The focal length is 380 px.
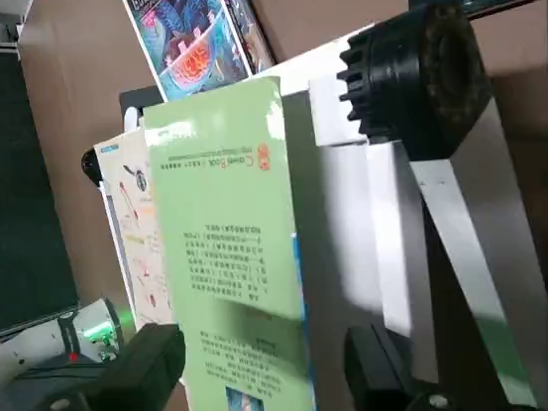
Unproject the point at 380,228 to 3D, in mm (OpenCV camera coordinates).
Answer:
(40, 9, 142)

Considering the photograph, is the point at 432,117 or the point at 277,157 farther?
the point at 277,157

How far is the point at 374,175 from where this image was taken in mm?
139

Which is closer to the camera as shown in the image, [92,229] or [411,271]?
[411,271]

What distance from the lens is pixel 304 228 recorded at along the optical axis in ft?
0.642

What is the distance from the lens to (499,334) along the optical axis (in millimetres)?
154

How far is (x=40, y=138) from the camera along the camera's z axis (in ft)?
5.564

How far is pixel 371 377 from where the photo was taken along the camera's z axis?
0.335 feet

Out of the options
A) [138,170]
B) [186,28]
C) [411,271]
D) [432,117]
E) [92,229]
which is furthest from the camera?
[92,229]

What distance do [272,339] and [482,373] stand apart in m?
0.165

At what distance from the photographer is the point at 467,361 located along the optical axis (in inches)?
9.80

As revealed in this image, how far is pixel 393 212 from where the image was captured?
135 millimetres

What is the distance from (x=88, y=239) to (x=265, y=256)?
1.299 m

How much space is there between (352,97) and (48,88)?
145.5 centimetres

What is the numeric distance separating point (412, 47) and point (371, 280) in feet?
0.319

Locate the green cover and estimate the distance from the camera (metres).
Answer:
(232, 229), 0.175 metres

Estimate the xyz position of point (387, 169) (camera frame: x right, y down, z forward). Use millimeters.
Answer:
(40, -13, 133)

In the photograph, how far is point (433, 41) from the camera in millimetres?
109
